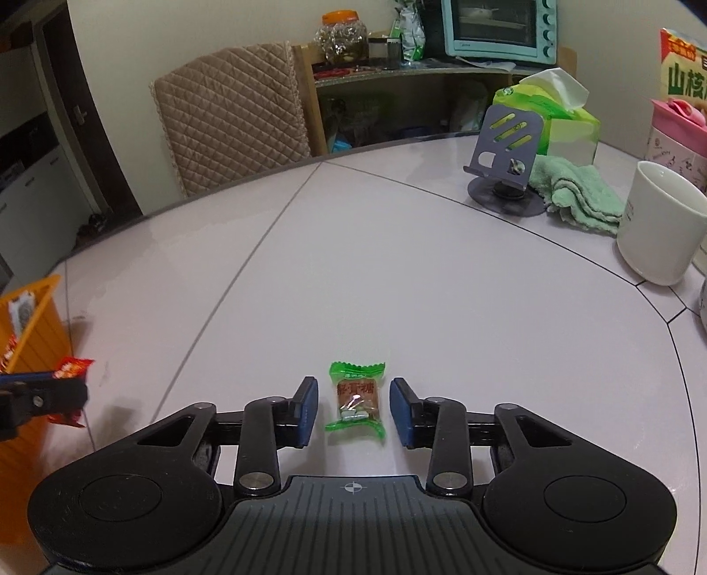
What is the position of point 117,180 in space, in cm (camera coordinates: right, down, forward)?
(-210.7, -112.3, 224.1)

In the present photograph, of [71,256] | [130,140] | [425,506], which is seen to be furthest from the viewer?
[130,140]

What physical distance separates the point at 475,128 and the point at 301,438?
1.143 meters

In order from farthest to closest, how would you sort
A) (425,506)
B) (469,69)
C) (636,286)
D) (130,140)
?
(130,140) > (469,69) > (636,286) > (425,506)

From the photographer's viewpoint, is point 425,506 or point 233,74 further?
point 233,74

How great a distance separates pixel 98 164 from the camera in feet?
6.822

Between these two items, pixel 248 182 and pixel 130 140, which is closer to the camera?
pixel 248 182

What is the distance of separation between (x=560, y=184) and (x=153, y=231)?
467 millimetres

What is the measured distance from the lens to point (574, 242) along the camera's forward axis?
0.248 metres

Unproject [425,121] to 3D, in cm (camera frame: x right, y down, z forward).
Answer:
(28.4, -72.2, 113.3)

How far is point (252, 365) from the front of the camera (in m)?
0.209

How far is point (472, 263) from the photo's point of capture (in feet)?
0.808

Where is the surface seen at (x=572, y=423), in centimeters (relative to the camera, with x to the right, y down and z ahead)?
(12.5, 6.7, 15.0)

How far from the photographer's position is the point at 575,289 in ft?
0.700

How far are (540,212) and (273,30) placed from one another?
3.513 ft

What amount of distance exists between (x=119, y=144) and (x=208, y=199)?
0.998m

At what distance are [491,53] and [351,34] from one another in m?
0.437

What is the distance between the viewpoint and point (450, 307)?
0.221m

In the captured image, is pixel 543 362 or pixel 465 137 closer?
pixel 543 362

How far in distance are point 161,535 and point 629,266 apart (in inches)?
13.51

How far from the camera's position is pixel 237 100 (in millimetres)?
778

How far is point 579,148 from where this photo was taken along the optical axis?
30.7 centimetres

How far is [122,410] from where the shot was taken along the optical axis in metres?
0.193
